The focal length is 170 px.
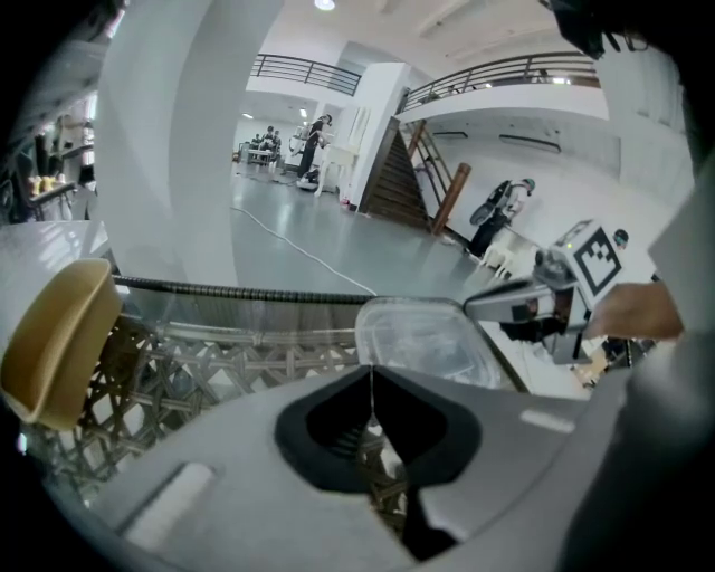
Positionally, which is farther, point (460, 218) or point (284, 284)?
point (460, 218)

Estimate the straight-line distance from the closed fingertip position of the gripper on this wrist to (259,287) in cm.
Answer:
67.0

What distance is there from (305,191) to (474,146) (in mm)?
4031

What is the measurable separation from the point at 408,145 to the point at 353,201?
10.812ft

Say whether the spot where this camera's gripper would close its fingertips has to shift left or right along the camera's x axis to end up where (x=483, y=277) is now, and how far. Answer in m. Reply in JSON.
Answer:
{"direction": "right", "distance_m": 1.472}

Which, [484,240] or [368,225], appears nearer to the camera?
[368,225]

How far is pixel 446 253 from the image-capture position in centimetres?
207.2

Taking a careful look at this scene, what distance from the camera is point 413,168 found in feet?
10.804

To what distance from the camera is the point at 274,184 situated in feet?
6.897

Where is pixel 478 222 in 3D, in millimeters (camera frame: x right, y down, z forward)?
(1898, -1115, 2441)

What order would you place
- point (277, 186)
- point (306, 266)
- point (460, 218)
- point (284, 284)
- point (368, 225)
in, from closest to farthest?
point (284, 284)
point (306, 266)
point (368, 225)
point (277, 186)
point (460, 218)

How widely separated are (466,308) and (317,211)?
5.763ft

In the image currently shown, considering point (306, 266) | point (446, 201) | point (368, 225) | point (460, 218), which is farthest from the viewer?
point (460, 218)

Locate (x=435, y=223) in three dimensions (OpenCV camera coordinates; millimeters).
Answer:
(1218, -1144, 2750)

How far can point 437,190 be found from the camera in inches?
116.91

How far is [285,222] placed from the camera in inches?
46.26

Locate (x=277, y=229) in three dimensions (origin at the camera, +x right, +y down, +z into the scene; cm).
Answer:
(-60.4, -40.8, 105.2)

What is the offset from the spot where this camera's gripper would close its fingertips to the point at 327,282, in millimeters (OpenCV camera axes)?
(-187, -86, 679)

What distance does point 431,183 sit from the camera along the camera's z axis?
2900 millimetres

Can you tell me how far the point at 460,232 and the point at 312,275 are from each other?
4.048 metres

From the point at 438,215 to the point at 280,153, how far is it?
15.480 feet

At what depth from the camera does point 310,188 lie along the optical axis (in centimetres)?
230.1

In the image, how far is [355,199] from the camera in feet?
6.769

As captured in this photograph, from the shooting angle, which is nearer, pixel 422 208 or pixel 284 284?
pixel 284 284

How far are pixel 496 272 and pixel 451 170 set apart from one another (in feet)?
10.236

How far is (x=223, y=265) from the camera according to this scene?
0.397 m
